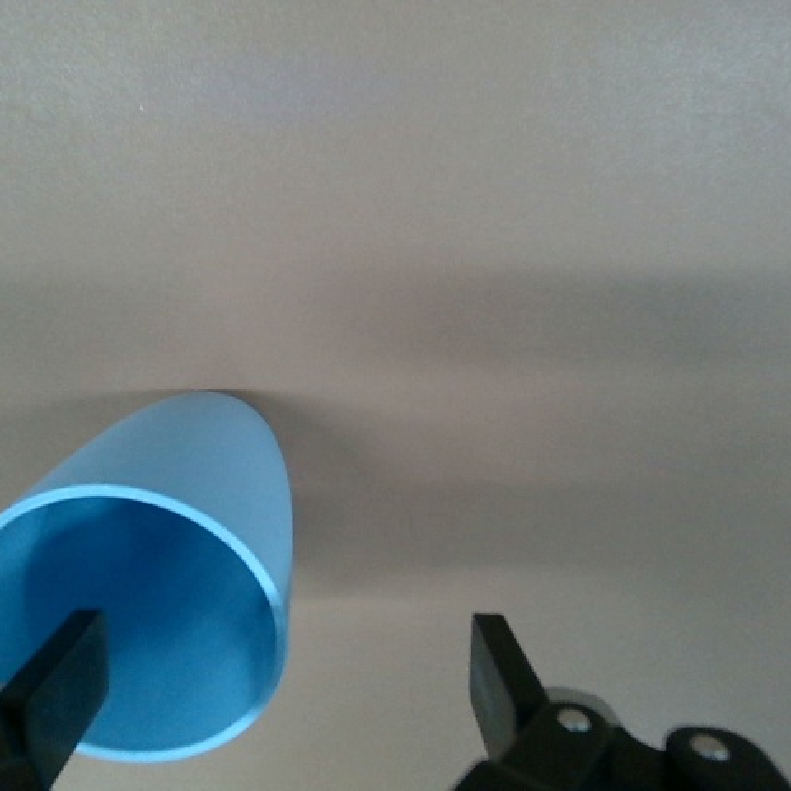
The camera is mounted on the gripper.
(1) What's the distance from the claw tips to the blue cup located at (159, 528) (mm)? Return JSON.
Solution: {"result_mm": 90}
